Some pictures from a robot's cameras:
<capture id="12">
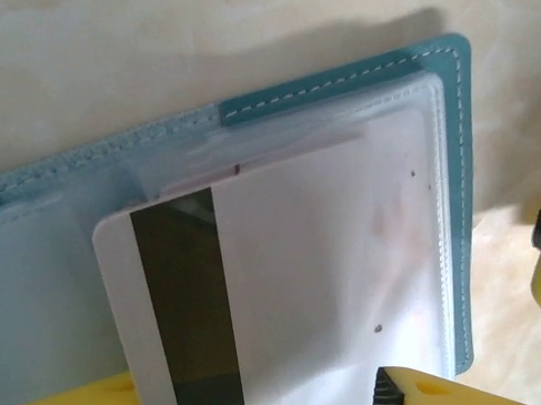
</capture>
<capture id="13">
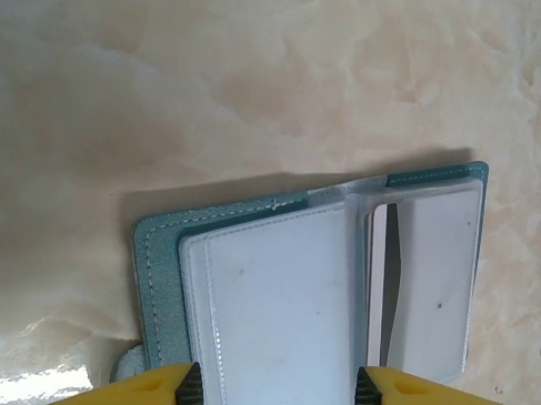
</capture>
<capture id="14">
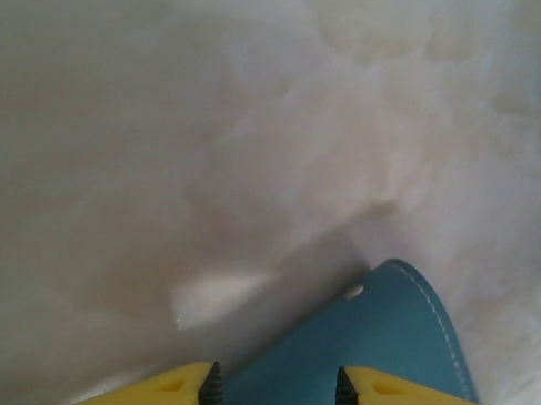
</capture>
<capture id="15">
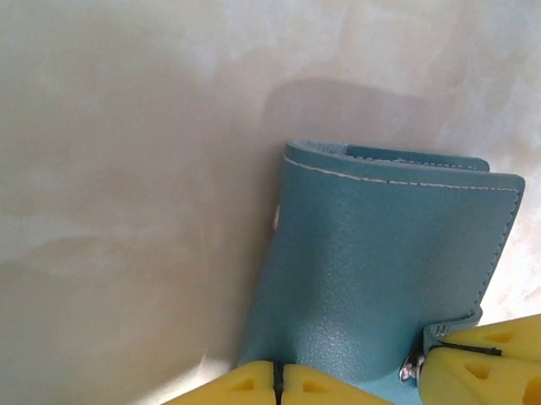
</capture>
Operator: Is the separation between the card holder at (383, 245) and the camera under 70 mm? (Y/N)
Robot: N
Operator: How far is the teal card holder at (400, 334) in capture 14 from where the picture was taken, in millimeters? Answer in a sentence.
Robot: The teal card holder at (400, 334) in capture 14 lies at roughly 122 mm from the camera.
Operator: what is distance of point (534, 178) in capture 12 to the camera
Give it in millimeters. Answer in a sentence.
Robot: In camera coordinates, point (534, 178) in capture 12 has a depth of 133 mm.
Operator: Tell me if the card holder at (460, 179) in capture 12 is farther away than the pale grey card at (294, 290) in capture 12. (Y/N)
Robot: Y
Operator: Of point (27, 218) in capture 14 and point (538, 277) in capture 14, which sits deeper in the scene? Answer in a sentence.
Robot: From the camera's viewpoint, the farther of point (27, 218) in capture 14 and point (538, 277) in capture 14 is point (538, 277) in capture 14.
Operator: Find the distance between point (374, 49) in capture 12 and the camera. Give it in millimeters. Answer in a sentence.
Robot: The estimated depth of point (374, 49) in capture 12 from the camera is 100 mm.
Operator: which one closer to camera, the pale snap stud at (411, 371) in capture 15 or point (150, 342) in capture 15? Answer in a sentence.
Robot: Depth-wise, of the pale snap stud at (411, 371) in capture 15 and point (150, 342) in capture 15, the nearer is point (150, 342) in capture 15.
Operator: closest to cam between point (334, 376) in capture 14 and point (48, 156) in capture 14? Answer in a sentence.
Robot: Between point (48, 156) in capture 14 and point (334, 376) in capture 14, the nearer to the camera turns out to be point (48, 156) in capture 14.
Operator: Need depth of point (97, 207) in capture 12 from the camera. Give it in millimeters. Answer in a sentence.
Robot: Relative to the camera, point (97, 207) in capture 12 sits at a depth of 87 mm.
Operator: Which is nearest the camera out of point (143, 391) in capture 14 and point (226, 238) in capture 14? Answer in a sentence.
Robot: Comparing point (143, 391) in capture 14 with point (226, 238) in capture 14, the nearer to the camera is point (143, 391) in capture 14.
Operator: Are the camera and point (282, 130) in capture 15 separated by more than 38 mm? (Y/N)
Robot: Y
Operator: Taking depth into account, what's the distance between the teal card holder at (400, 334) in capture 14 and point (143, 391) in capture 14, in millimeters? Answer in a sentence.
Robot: A string stretched from the teal card holder at (400, 334) in capture 14 to point (143, 391) in capture 14 would measure 76 mm.
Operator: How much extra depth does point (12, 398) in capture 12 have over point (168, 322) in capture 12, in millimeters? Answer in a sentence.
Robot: Seen from the camera, point (12, 398) in capture 12 lies further off than point (168, 322) in capture 12 by about 22 mm.
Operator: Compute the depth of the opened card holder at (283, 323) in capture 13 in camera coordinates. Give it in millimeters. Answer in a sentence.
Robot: As far as I can tell, the opened card holder at (283, 323) in capture 13 is 146 mm from the camera.
